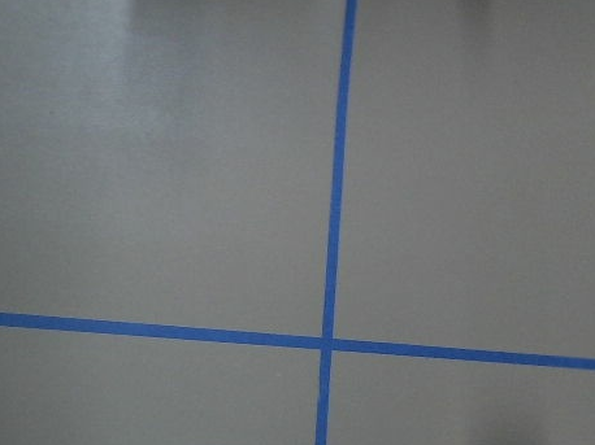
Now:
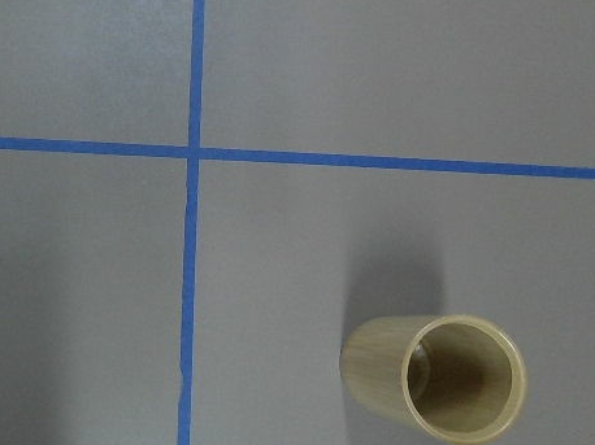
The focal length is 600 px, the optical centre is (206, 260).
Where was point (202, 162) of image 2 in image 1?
[334, 354]
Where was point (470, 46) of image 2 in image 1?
[577, 244]
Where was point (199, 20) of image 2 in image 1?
[335, 207]
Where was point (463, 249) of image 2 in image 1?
out of view
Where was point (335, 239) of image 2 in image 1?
[455, 435]
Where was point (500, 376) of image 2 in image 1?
out of view
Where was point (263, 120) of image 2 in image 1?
[392, 312]
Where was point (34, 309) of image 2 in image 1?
out of view
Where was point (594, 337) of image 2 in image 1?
out of view
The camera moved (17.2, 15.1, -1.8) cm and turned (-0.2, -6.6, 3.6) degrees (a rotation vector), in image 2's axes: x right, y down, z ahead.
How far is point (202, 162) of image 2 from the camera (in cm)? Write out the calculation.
In image 1: (334, 354)
Lens distortion: small
Corrected for the turn = (334, 354) rotated by (0.2, 6.6, -3.6) degrees = (414, 344)
Parallax in x = 414 − 202 = 212 px
Pixels from centre = 414 − 206 = 208 px
Depth = (focal length × move right − pixels from centre × move ahead) ÷ parallax = (600 × 17.2 − 208 × (-1.8)) ÷ 212 = (10320 − (-374.4)) ÷ 212 = 10694.4 ÷ 212 = 50.4 cm
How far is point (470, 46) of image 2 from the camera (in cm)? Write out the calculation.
In image 1: (577, 244)
Lens distortion: small
Corrected for the turn = (577, 244) rotated by (0.2, 6.6, -3.6) degrees = (678, 213)
Parallax in x = 678 − 470 = 208 px
Pixels from centre = 678 − 206 = 472 px
Depth = (focal length × move right − pixels from centre × move ahead) ÷ parallax = (600 × 17.2 − 472 × (-1.8)) ÷ 208 = (10320 − (-849.6)) ÷ 208 = 11169.6 ÷ 208 = 53.7 cm
